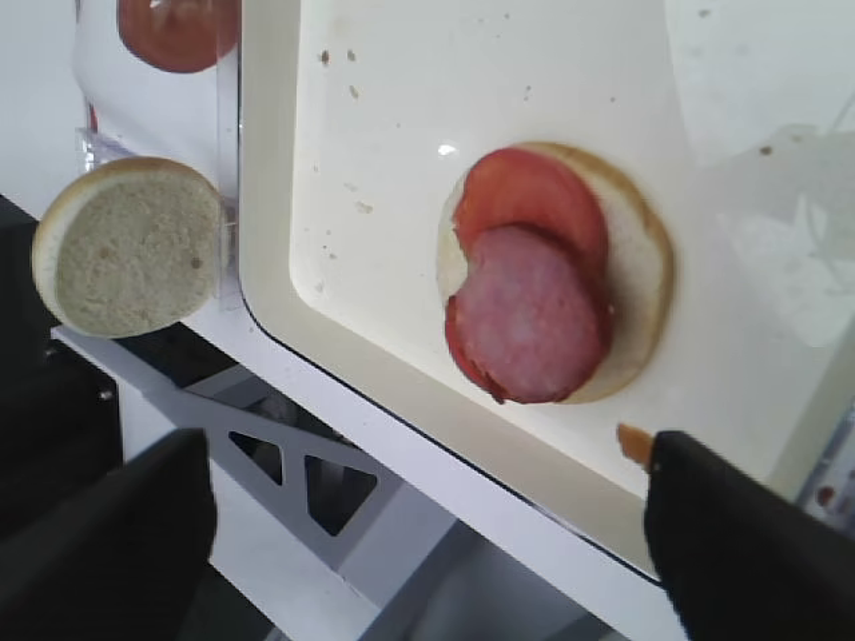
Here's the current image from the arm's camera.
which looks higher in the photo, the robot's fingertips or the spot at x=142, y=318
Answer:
the spot at x=142, y=318
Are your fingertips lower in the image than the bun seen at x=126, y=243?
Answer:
yes
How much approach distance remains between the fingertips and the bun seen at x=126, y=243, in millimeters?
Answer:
approximately 195 mm
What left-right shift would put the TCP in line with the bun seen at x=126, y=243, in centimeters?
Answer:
14.0 cm left
